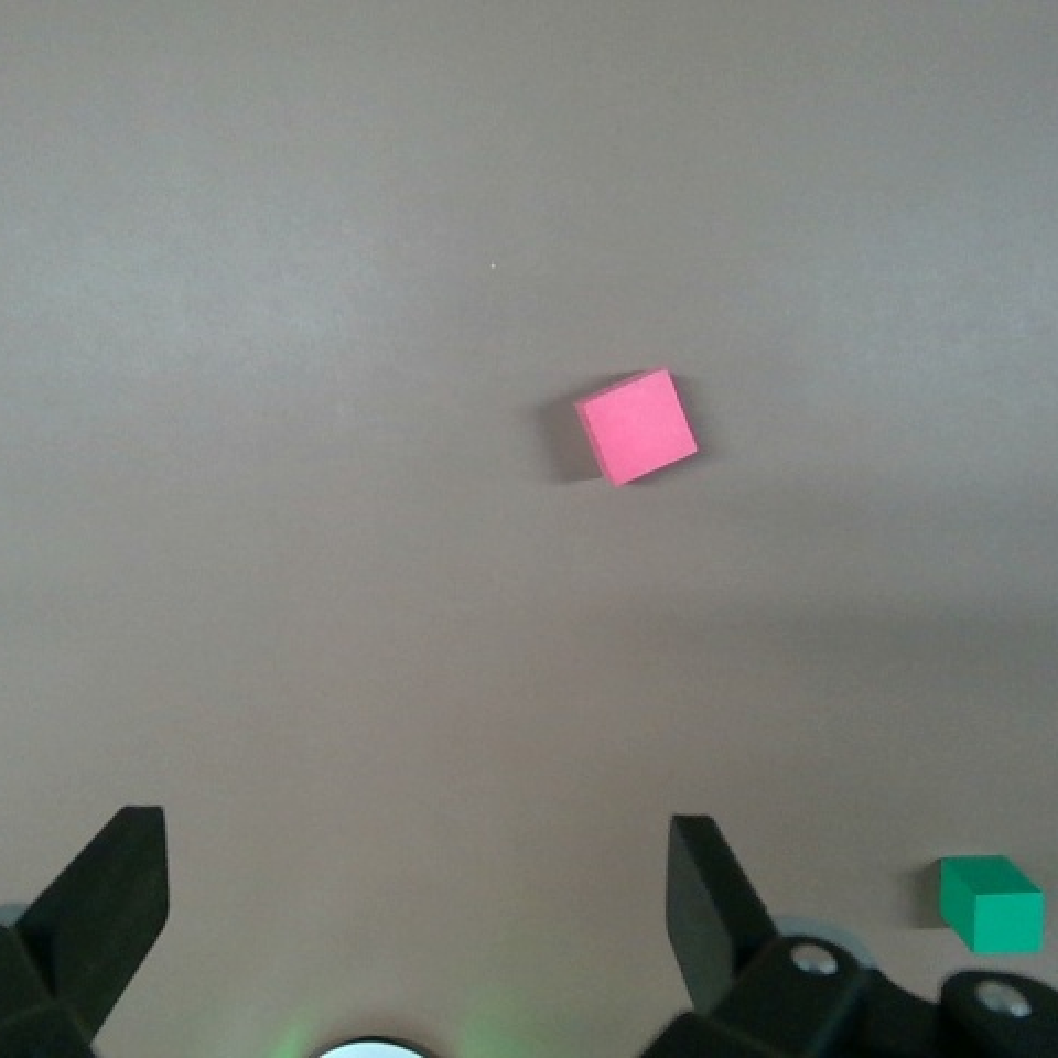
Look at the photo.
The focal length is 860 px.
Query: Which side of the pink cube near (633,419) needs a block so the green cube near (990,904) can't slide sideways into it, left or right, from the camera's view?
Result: right
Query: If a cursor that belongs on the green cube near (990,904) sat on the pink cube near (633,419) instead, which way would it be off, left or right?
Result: left
